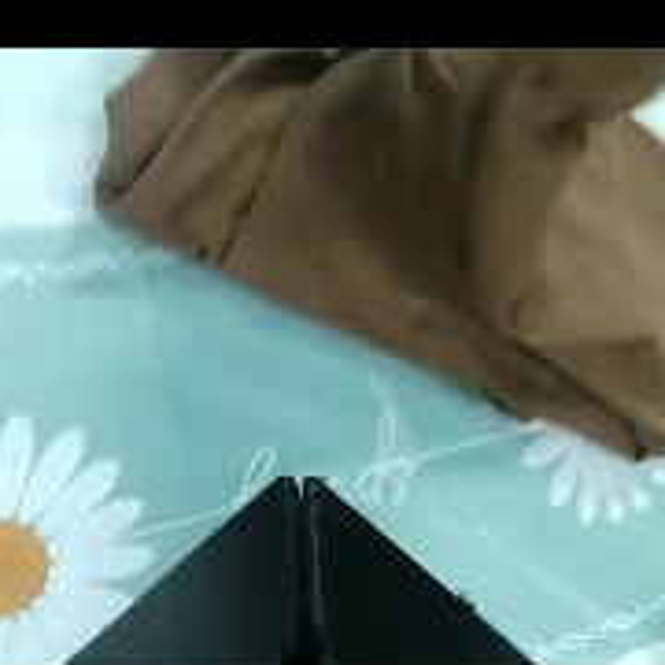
1. Give the depth of point (131,423) relative to the camera. In cm, please. Round it.
36 centimeters
2. the camera and point (556,426) less than 95 centimeters apart? True or false?
True
3. How far is point (142,338) from point (382,208)? In cm, please. Round it.
13 centimeters
4. How far does the camera sit from point (382,208)? In cm, please. Round it.
42 centimeters
5. Work out how far point (511,522) is from the camera's viewpoint. In cm, please. Round it.
44 centimeters
6. Compared with point (142,338), is point (570,363) closer to the camera? True or false?
False
